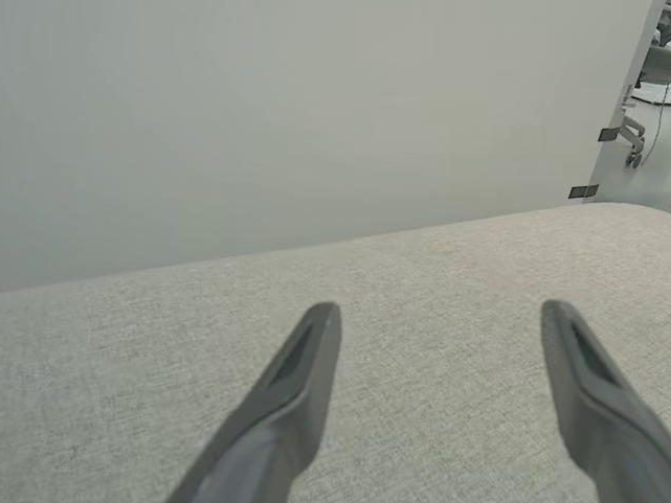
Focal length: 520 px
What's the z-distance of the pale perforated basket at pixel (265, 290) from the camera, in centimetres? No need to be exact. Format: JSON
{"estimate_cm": null}
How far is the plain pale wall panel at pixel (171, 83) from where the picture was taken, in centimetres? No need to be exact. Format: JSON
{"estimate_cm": 49}
